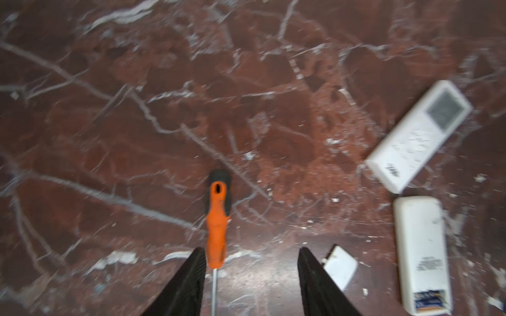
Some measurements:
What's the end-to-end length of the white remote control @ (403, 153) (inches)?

about 6 in

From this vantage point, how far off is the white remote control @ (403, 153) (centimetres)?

about 23 cm

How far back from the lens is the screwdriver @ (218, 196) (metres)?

about 0.19 m

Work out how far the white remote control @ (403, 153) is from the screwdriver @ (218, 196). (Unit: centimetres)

about 24 cm

